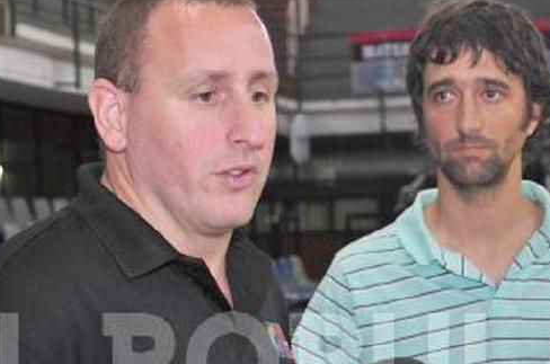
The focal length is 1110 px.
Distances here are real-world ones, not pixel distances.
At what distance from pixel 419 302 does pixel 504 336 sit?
0.52 feet

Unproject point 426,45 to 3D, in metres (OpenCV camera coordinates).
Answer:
(0.29, -0.26, 2.09)

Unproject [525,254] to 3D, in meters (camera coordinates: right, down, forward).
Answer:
(0.45, 0.13, 2.00)

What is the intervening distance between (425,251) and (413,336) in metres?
0.16

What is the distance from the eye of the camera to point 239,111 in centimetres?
143

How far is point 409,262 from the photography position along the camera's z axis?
2.02 metres

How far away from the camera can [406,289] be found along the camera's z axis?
199cm

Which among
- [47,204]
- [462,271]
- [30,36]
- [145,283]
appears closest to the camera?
[145,283]

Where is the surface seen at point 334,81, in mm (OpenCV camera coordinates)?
(830, -1407, 15609)

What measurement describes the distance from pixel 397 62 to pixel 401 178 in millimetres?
1706

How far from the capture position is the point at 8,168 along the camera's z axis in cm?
1277

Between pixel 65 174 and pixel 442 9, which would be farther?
pixel 65 174

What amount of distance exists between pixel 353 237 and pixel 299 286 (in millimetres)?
2579

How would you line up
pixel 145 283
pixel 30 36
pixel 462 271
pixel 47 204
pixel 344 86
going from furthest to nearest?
pixel 344 86, pixel 47 204, pixel 30 36, pixel 462 271, pixel 145 283

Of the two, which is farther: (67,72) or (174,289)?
(67,72)

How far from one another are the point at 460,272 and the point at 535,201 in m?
0.27

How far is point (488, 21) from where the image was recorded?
2041 millimetres

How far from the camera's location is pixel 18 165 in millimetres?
12926

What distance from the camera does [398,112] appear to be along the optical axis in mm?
13909

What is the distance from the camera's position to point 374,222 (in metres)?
15.5

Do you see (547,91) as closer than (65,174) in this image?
Yes

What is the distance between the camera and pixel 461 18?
2039mm

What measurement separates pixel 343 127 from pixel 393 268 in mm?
12295
